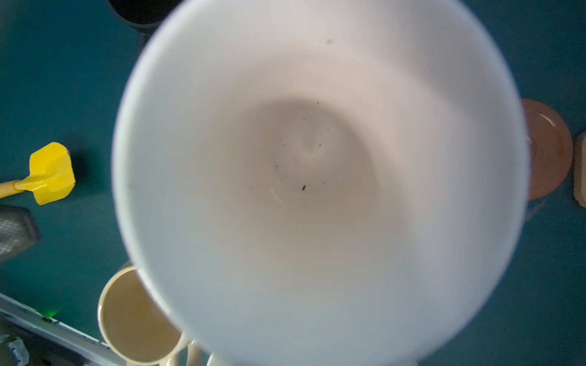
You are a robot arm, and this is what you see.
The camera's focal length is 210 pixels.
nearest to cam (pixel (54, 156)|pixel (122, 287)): pixel (122, 287)
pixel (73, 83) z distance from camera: 0.295 meters
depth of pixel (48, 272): 0.291 meters
